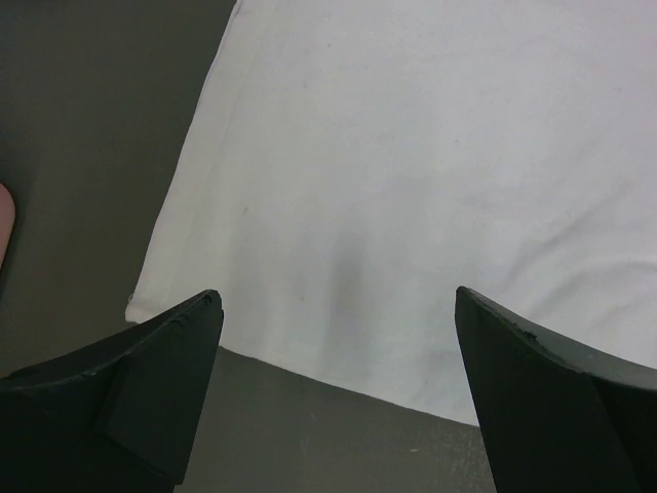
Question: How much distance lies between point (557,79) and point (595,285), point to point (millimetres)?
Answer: 128 mm

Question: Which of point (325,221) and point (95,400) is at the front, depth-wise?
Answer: point (95,400)

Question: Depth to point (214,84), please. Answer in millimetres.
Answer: 253 mm

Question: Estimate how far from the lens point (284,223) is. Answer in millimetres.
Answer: 242 mm

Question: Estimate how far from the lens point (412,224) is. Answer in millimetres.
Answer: 240 mm

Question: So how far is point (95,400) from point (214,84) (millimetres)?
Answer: 225 mm

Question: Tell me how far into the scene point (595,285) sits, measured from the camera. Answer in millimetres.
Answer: 233 mm

